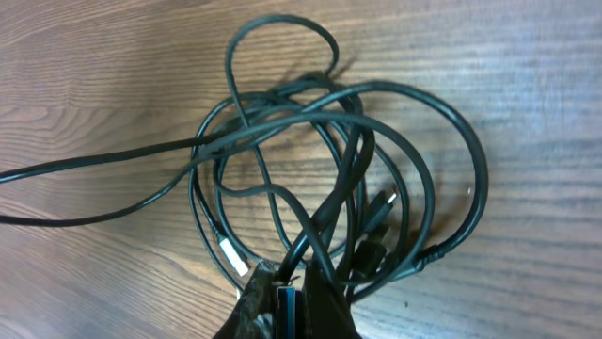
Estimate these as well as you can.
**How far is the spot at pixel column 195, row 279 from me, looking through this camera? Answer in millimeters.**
245

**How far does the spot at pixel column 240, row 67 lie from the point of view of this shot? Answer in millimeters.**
218

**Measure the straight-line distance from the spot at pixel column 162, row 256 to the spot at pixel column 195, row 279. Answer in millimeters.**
41

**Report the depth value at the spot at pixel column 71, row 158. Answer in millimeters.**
310

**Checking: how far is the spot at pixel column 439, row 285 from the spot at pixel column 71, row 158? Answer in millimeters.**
349

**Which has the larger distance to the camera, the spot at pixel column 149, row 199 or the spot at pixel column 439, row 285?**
spot at pixel column 149, row 199

